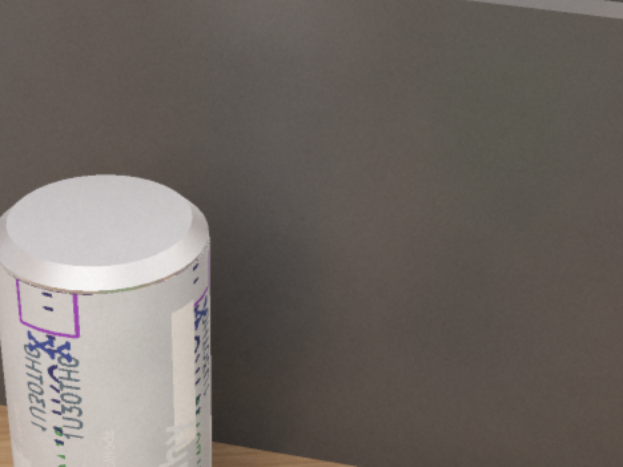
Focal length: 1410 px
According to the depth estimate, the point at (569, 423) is 44.7 cm from the camera.
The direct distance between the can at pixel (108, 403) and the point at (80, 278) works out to 3.5 cm.
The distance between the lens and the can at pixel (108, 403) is 34.6 cm.
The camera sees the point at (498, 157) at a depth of 40.7 cm.
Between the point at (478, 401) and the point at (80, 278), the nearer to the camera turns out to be the point at (80, 278).
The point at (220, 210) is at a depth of 43.9 cm.
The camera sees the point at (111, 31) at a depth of 41.7 cm.
